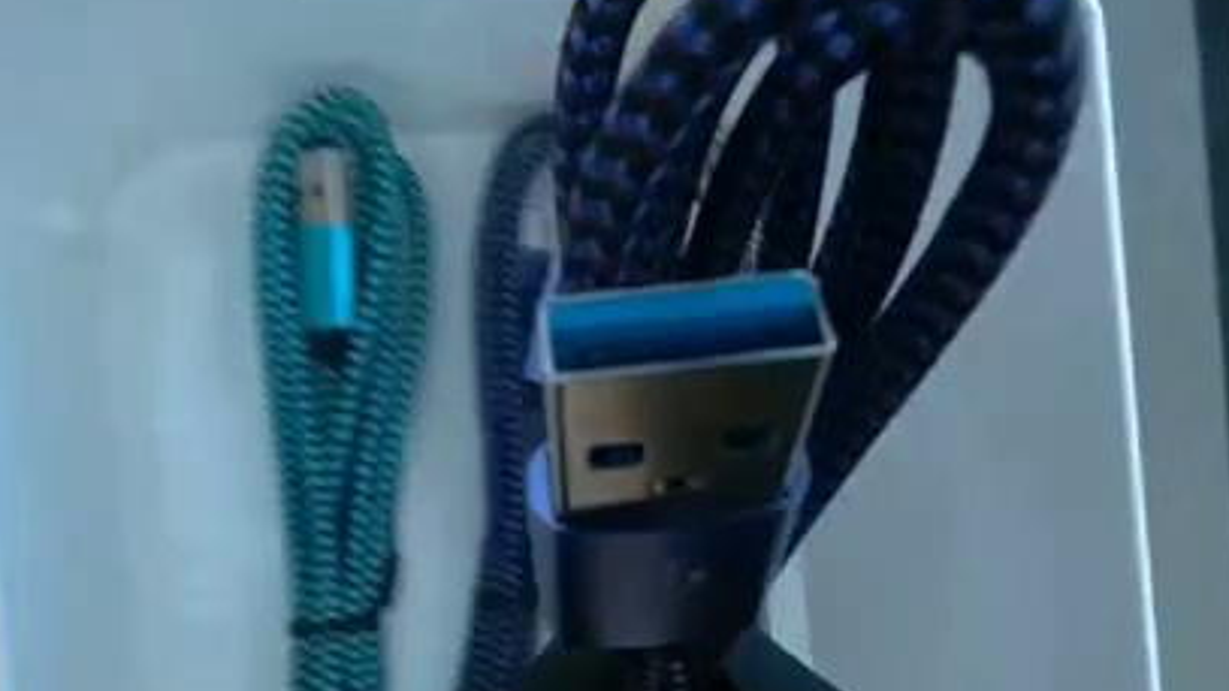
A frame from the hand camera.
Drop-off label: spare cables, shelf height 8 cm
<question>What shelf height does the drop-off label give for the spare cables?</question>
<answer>8 cm</answer>
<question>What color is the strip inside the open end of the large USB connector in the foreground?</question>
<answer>Blue</answer>
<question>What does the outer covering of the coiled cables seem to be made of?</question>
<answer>Braided fabric</answer>
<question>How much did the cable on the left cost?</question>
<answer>The photo can't show what that cable cost.</answer>
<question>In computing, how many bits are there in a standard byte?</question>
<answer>Eight bits</answer>
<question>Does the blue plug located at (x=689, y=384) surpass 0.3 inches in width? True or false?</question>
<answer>True.</answer>
